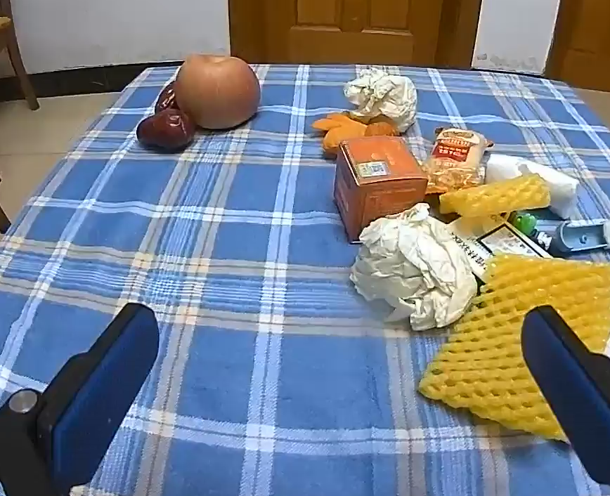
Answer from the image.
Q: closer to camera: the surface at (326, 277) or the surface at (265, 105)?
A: The surface at (326, 277)
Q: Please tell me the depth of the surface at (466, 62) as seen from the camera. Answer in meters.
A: 1.542 meters
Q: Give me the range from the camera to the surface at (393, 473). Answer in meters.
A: 0.167 meters
